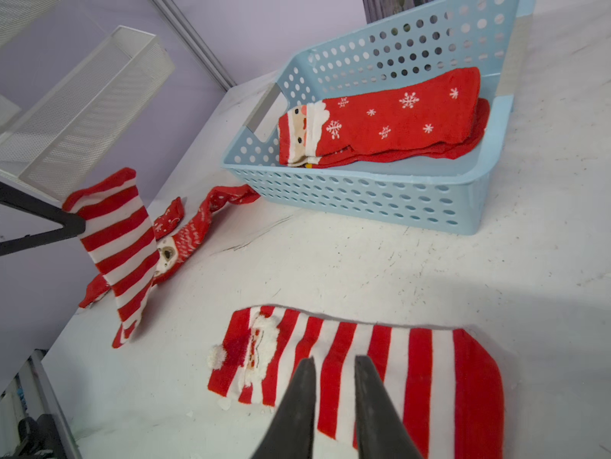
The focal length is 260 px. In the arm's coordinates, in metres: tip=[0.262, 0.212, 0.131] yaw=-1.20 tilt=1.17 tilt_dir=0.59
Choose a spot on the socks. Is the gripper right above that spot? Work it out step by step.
Socks: at (427, 370)
Spot straight below the gripper: (406, 400)
Error right in the picture ≈ 0.017 m
Error up in the picture ≈ 0.016 m
Picture right, in the arm's axes = (cos(yaw), sin(yaw)) = (cos(-1.20), sin(-1.20)) = (0.362, -0.932)
Picture up, in the arm's axes = (-sin(yaw), cos(yaw)) = (0.932, 0.362)
Move = error right × picture right + error up × picture up = 0.017 × (0.362, -0.932) + 0.016 × (0.932, 0.362) = (0.021, -0.010) m
New position = tip + move = (0.262, 0.212) + (0.021, -0.010) = (0.283, 0.202) m
Length of the move = √(0.021² + (-0.010)²) = 0.023 m
Lined up (within 0.02 m)? 0.023 ≥ 0.02, so no
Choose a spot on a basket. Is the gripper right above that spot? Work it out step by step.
Basket: at (346, 194)
Spot straight below the gripper: (406, 400)
Error right in the picture ≈ -0.019 m
Error up in the picture ≈ 0.146 m
Picture right, in the arm's axes = (cos(yaw), sin(yaw)) = (cos(-1.20), sin(-1.20)) = (0.362, -0.932)
Picture up, in the arm's axes = (-sin(yaw), cos(yaw)) = (0.932, 0.362)
Move = error right × picture right + error up × picture up = -0.019 × (0.362, -0.932) + 0.146 × (0.932, 0.362) = (0.129, 0.071) m
New position = tip + move = (0.262, 0.212) + (0.129, 0.071) = (0.391, 0.283) m
Length of the move = √(0.129² + 0.071²) = 0.147 m
Lined up (within 0.02 m)? 0.147 ≥ 0.02, so no
